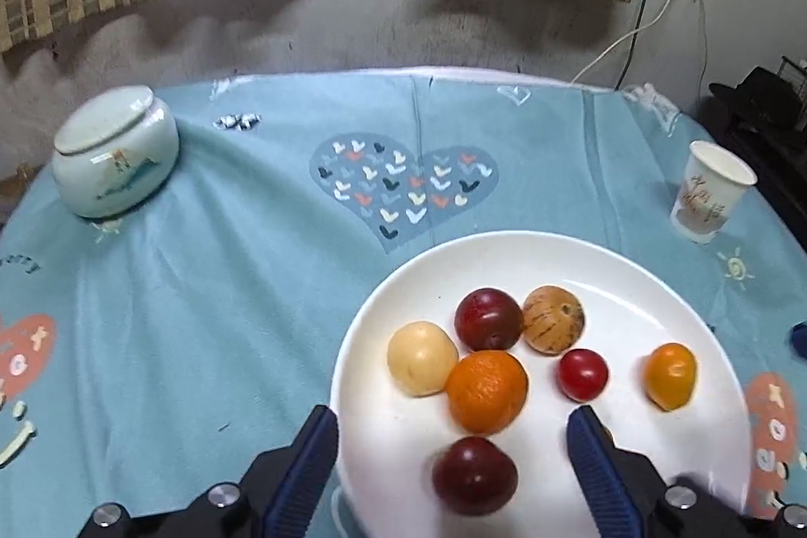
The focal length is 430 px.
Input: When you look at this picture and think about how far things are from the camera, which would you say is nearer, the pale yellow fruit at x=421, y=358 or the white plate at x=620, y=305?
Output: the pale yellow fruit
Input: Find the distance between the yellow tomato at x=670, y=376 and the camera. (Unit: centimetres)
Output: about 23.6 cm
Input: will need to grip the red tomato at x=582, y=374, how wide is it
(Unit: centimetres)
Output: about 3.1 cm
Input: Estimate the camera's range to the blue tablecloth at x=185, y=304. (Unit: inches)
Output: about 10.1 in
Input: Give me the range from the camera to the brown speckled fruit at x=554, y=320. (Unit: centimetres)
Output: about 24.8 cm
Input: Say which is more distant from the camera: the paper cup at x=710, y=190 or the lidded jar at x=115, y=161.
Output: the paper cup
